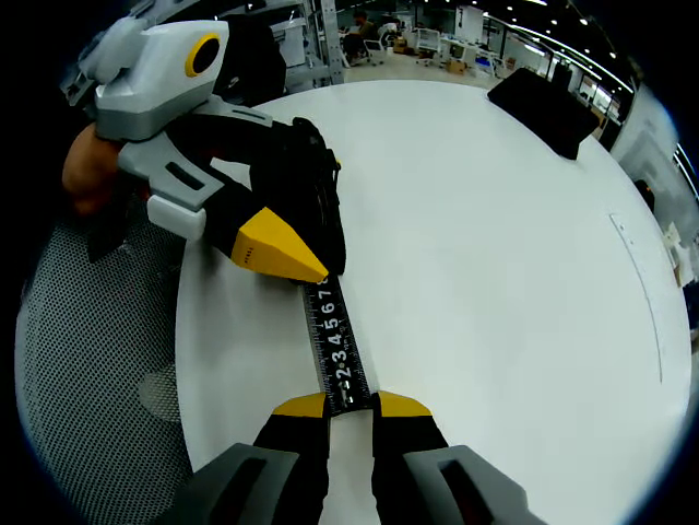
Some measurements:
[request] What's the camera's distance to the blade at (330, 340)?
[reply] 12.1 cm
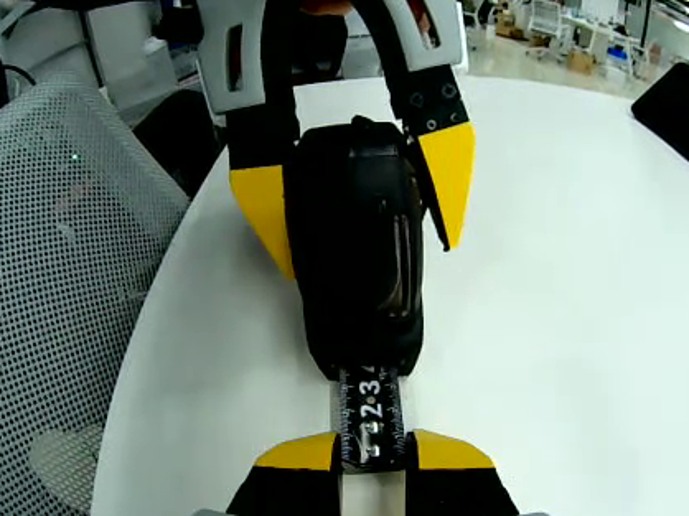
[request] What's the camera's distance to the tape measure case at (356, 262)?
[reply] 11.4 cm
